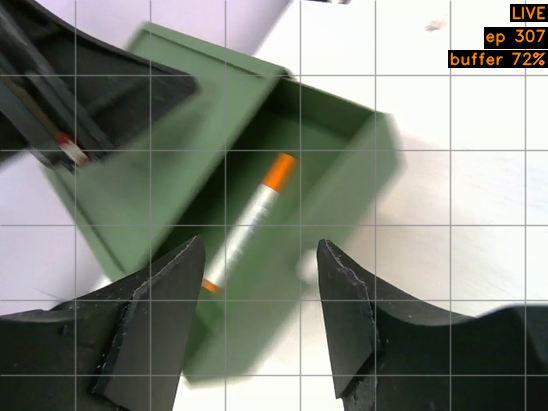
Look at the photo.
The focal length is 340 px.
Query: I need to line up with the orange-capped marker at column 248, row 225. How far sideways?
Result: Something like 14 mm left.
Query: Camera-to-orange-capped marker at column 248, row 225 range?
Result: It's about 266 mm away.
